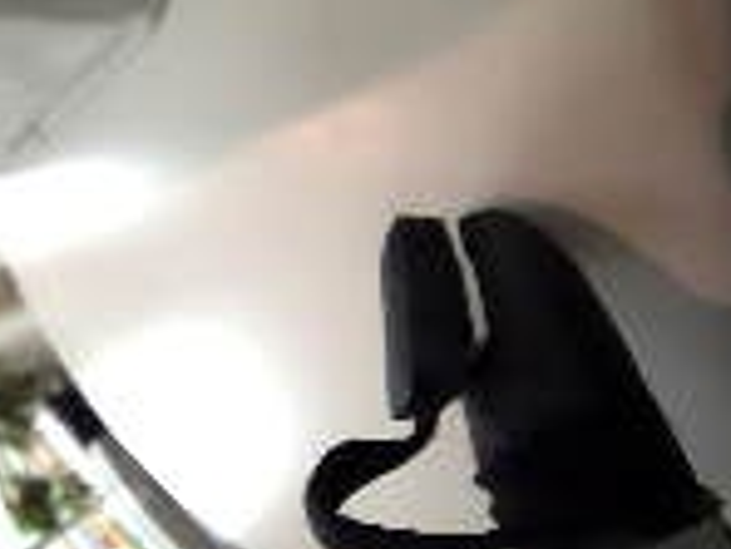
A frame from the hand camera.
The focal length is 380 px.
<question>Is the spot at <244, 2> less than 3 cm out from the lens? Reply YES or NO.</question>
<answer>NO</answer>
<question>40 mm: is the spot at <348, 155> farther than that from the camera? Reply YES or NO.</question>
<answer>YES</answer>
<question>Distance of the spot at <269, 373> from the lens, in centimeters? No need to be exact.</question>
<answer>9 cm</answer>
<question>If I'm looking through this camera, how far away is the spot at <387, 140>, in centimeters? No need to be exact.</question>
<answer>6 cm</answer>
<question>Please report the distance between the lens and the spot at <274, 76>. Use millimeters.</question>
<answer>56 mm</answer>
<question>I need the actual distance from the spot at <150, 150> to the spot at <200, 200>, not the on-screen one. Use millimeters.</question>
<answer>18 mm</answer>
